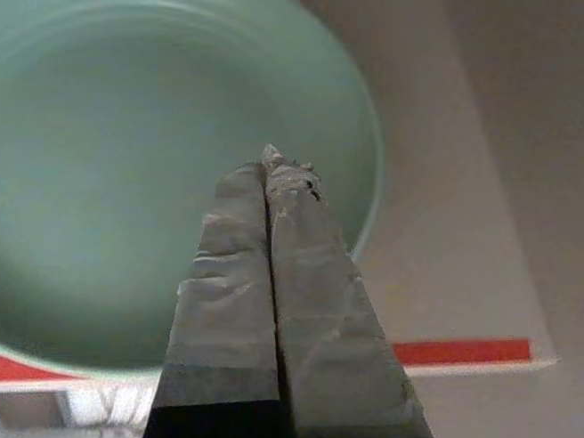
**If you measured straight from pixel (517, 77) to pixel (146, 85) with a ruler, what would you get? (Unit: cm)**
around 16.6 cm

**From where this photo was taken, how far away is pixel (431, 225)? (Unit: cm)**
around 26.1 cm

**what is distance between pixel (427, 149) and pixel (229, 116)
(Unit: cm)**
around 9.5 cm

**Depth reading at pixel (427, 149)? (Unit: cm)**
around 28.0 cm

